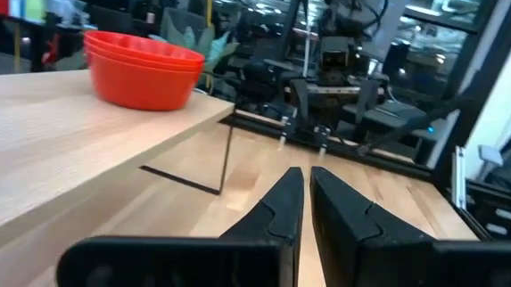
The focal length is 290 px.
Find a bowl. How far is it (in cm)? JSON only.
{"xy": [141, 87], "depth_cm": 28.4}
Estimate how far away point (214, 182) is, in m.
0.474
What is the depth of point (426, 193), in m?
0.662
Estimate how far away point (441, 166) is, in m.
0.740
